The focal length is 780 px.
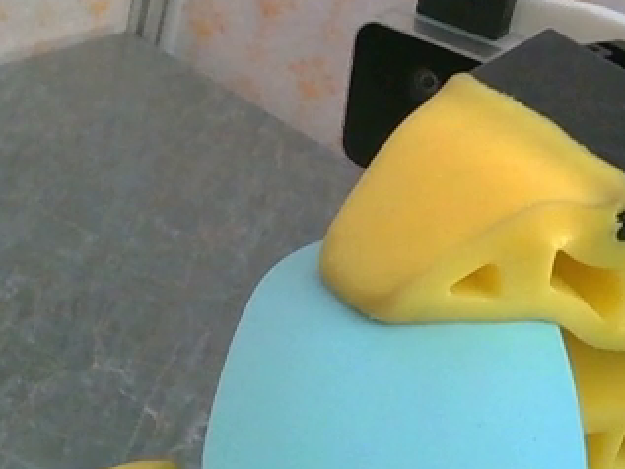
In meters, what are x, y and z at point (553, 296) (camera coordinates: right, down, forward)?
(0.030, 0.008, 0.093)

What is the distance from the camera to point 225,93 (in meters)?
0.803

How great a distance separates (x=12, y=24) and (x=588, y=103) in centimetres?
72.1

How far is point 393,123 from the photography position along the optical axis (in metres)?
0.192

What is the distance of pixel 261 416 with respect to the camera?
0.082 m

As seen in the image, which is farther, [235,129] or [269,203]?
[235,129]

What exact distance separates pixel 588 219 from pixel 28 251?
0.519m

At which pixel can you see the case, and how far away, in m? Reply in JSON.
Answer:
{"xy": [395, 468], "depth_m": 0.078}

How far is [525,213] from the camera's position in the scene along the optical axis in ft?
0.283

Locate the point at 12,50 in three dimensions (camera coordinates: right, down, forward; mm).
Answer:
(-273, -171, 749)

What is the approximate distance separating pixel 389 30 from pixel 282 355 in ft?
0.373

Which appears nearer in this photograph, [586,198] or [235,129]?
[586,198]

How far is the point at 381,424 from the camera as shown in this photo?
82 mm

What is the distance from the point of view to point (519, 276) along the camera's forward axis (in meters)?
0.090

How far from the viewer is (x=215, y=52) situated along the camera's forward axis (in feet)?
2.823

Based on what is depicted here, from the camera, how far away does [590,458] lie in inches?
4.61

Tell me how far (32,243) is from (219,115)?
25.6 centimetres
